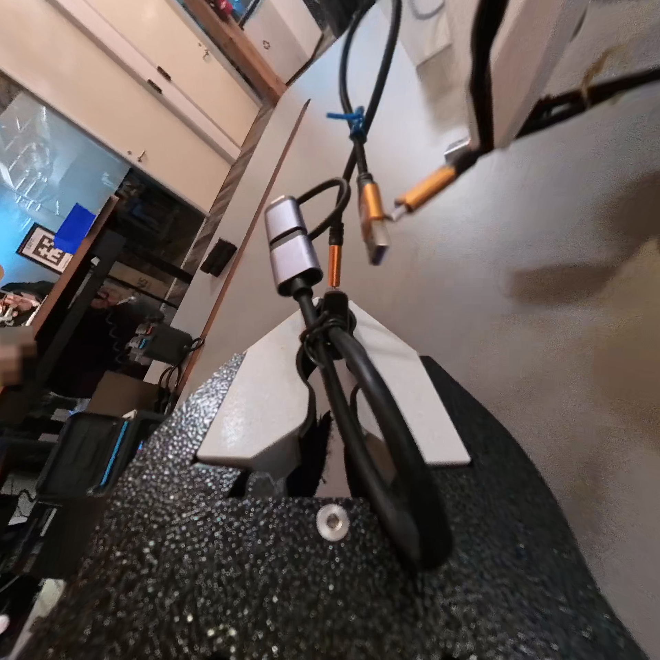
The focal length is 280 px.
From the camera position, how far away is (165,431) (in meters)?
0.069

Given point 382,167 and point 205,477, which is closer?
point 205,477

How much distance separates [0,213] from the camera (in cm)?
251.4

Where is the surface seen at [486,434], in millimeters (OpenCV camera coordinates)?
(39, 26, 70)

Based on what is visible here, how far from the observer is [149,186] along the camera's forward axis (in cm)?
336.8

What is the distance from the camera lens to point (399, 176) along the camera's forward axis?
0.233 m

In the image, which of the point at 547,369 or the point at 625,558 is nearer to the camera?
the point at 625,558

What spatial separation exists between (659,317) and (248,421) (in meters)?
0.145

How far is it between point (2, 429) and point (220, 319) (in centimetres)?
141.7

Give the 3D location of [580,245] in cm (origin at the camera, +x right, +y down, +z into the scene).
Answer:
(11.3, -3.8, 12.5)

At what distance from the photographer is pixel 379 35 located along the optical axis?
0.395 meters

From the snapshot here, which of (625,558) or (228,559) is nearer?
(228,559)

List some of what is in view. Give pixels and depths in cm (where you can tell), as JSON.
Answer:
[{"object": "orange USB-A plug", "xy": [373, 221], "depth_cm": 10.3}, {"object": "blue tie", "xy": [351, 119]}, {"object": "grey hub", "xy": [291, 246], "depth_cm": 9.9}]

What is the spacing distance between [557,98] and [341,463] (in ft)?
0.620

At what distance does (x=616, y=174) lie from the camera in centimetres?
12.7

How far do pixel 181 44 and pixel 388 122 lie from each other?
16.935 ft

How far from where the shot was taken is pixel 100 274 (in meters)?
1.278

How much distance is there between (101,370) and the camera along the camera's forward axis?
146.2 centimetres
